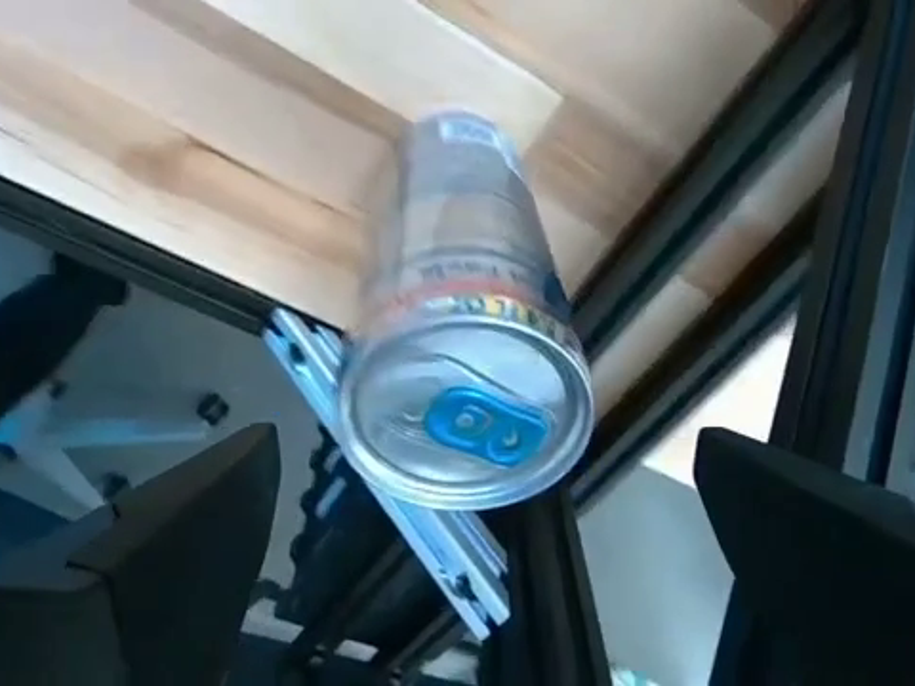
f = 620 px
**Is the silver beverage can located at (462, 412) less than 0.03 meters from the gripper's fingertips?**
Yes

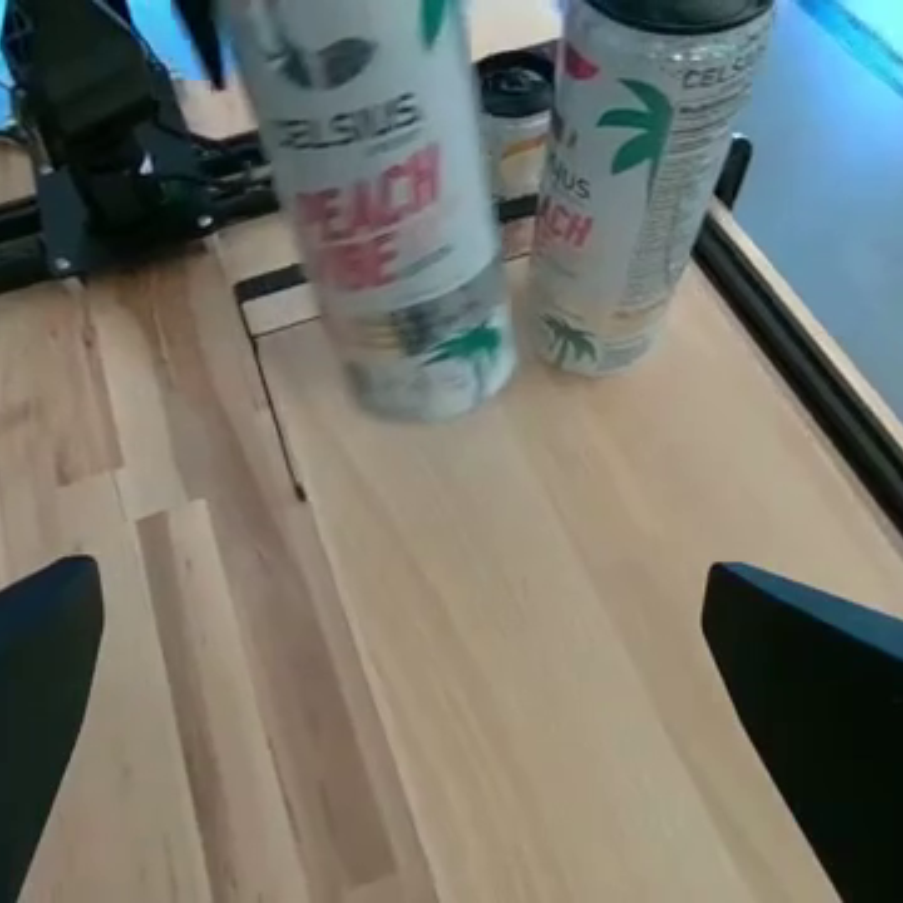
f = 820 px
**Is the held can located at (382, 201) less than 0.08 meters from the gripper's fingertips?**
No

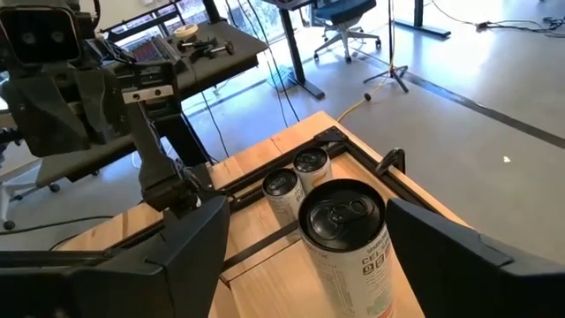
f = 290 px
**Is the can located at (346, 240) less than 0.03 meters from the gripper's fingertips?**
No

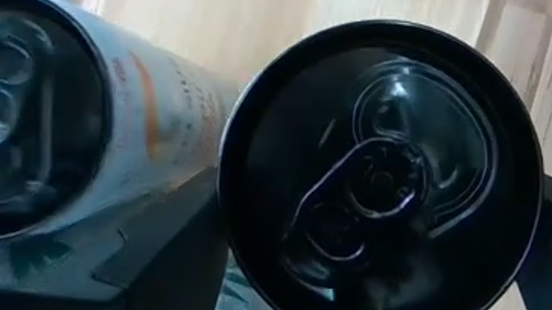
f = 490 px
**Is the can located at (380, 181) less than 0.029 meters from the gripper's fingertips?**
Yes

